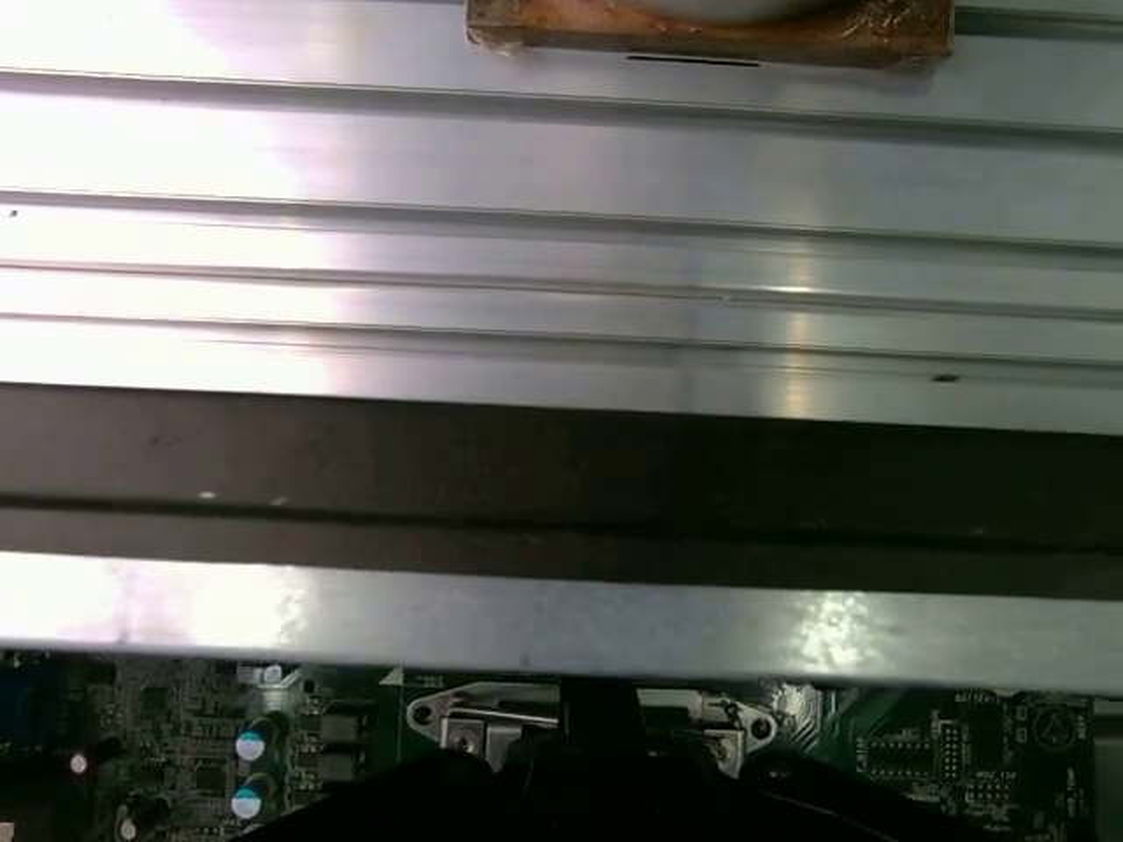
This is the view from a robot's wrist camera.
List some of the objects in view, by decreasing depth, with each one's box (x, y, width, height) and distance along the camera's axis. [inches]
1. brown wooden block: [467, 0, 488, 70], 8.8 in
2. green circuit board: [0, 653, 1095, 189], 7.5 in

